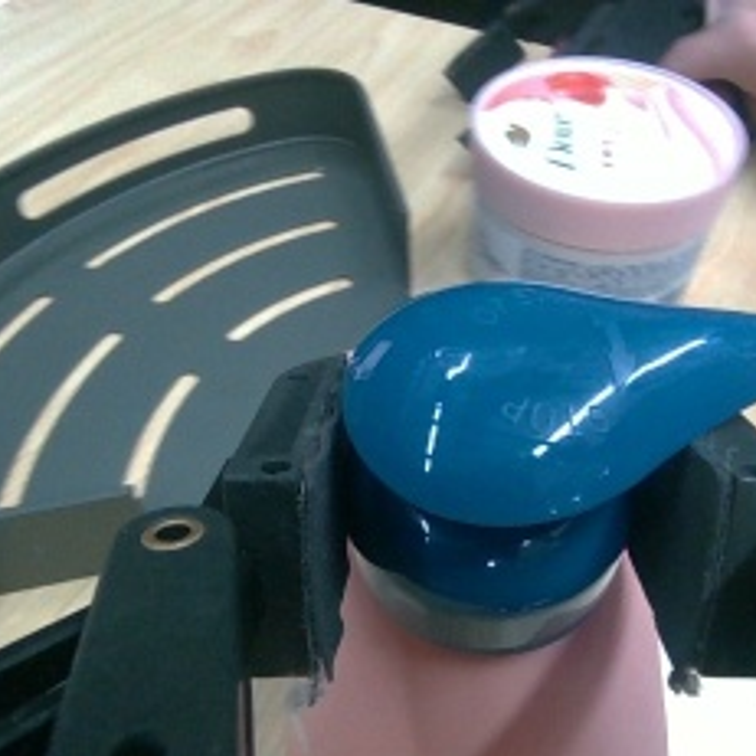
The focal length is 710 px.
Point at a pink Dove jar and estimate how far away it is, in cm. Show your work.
Location: (610, 145)
Opposite edges: (473, 157), (726, 194)
Size in the image = sqrt((726 - 473)^2 + (194 - 157)^2) = 256 px
Real size: about 8.5 cm
Distance from the camera = focal length * real size / size in the image = 710 * 8.5 / 256 = 23.6 cm
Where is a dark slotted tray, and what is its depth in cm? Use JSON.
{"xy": [83, 358], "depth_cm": 27.3}
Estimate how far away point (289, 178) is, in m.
0.35
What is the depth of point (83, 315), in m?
0.29
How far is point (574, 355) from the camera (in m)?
0.08
